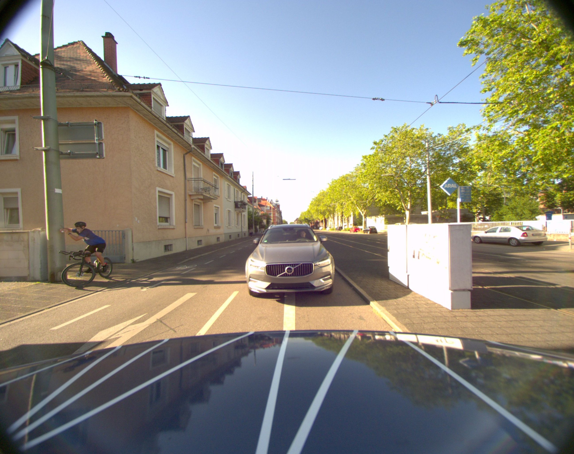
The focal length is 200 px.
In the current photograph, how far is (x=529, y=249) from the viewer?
1280 cm

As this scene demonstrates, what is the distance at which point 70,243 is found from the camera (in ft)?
19.2

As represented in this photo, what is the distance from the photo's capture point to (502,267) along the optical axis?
6937 millimetres

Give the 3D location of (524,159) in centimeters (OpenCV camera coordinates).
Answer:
(1593, -470, 1358)

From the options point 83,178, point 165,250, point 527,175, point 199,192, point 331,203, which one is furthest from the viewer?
point 331,203

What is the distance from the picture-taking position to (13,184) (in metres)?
9.21

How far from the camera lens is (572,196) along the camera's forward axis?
35300 mm

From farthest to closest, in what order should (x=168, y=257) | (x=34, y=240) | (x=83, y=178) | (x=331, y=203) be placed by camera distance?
(x=331, y=203) > (x=168, y=257) > (x=83, y=178) > (x=34, y=240)

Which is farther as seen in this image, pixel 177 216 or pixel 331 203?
pixel 331 203

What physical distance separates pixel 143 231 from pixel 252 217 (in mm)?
30909

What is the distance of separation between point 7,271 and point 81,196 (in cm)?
456

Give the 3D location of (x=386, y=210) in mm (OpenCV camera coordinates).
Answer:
(33102, -6390, 68165)

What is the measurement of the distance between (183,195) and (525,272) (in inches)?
658

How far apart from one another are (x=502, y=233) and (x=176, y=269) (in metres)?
21.2

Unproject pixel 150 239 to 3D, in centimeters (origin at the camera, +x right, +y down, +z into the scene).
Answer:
(-718, 55, 1051)

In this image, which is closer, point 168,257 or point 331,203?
point 168,257

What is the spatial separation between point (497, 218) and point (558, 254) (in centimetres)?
1902

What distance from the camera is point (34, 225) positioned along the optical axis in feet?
30.4

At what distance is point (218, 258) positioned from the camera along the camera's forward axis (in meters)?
11.6

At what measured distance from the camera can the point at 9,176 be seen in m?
9.20

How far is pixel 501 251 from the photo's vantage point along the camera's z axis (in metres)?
11.5

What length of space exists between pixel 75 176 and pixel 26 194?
2.43m

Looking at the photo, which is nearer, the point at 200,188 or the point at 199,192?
the point at 199,192
